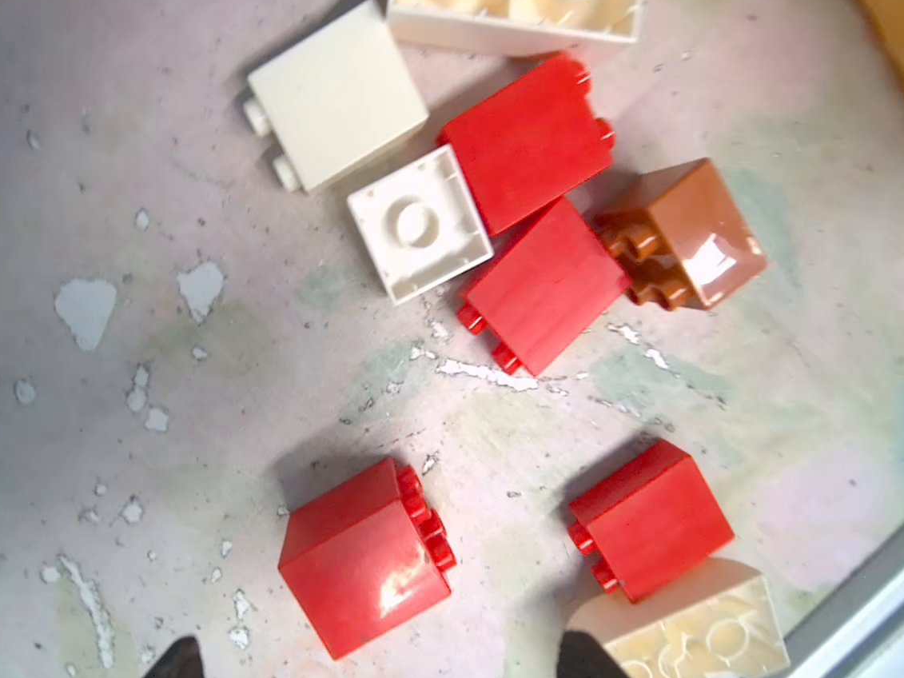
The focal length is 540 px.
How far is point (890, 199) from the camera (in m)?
0.168
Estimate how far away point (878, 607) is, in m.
0.191
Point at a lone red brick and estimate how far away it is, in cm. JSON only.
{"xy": [361, 560], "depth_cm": 14.6}
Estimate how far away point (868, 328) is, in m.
0.175
